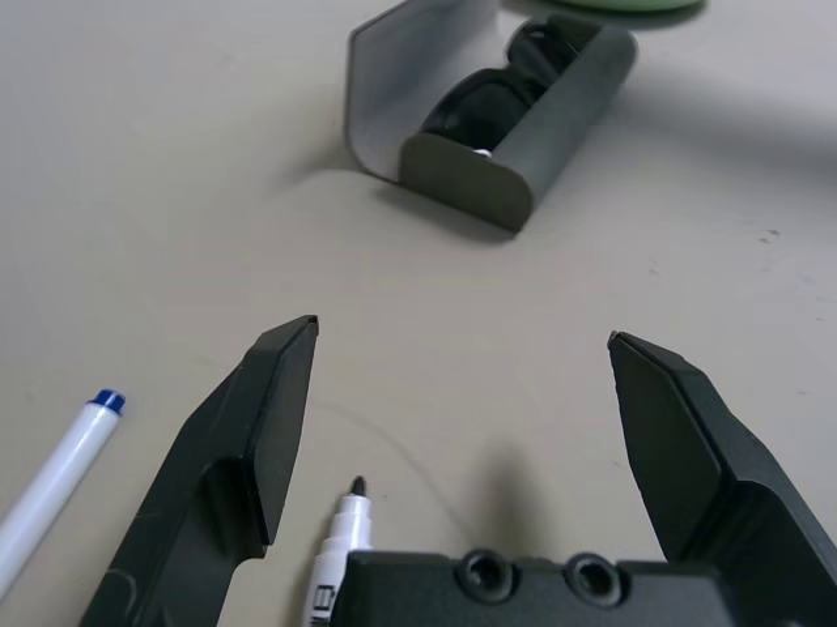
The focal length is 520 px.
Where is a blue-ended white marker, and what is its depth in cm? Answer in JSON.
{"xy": [66, 476], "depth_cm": 13.9}
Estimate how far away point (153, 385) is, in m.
0.158
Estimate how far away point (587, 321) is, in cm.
17.7
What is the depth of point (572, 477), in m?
0.144
